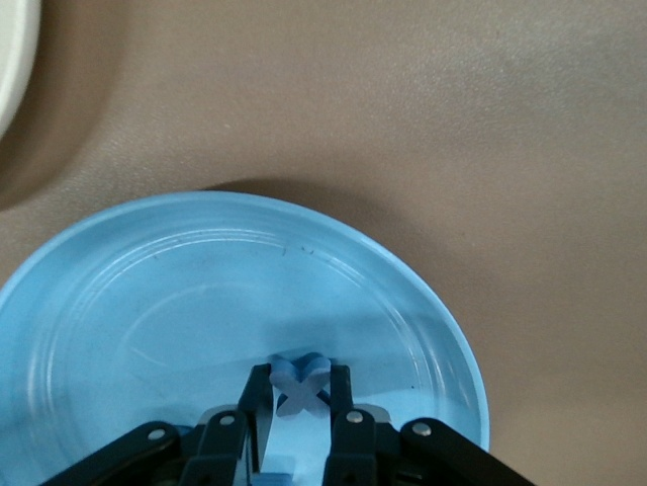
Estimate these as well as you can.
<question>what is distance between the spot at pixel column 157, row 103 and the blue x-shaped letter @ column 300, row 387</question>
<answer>It comes to 11.9 centimetres.</answer>
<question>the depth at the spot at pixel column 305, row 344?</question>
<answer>Roughly 16.2 centimetres.</answer>
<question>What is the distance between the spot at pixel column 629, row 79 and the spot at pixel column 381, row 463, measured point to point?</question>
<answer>Around 15.1 centimetres.</answer>
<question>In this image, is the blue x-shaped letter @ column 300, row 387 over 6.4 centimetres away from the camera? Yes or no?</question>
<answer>yes</answer>
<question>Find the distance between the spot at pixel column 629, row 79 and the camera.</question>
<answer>13.6 centimetres or so.</answer>
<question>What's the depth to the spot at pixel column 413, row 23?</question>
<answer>The camera is 13.4 centimetres from the spot at pixel column 413, row 23.</answer>
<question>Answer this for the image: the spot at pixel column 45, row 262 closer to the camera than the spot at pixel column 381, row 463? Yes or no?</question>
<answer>no</answer>
